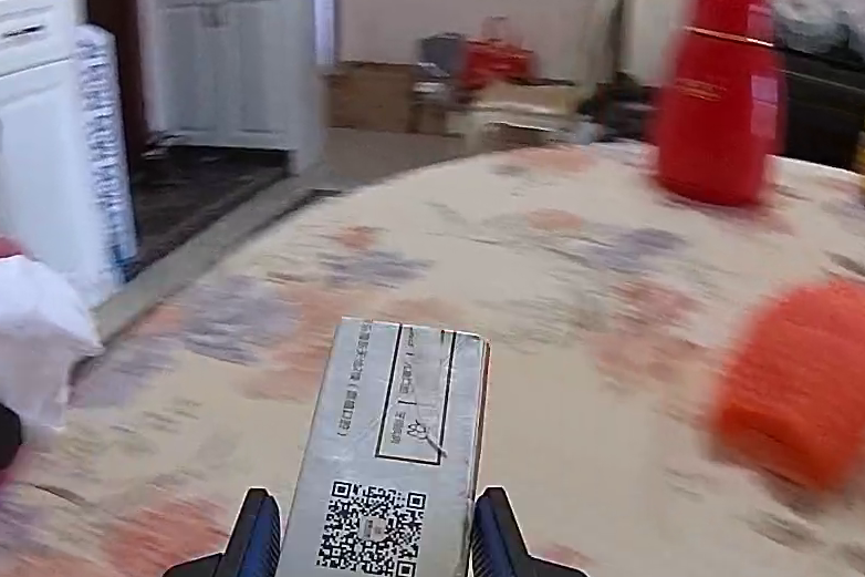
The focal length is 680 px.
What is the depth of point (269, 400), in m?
0.331
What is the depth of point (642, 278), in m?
0.458
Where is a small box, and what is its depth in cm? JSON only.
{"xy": [386, 488], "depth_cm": 11.6}
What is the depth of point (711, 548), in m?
0.240
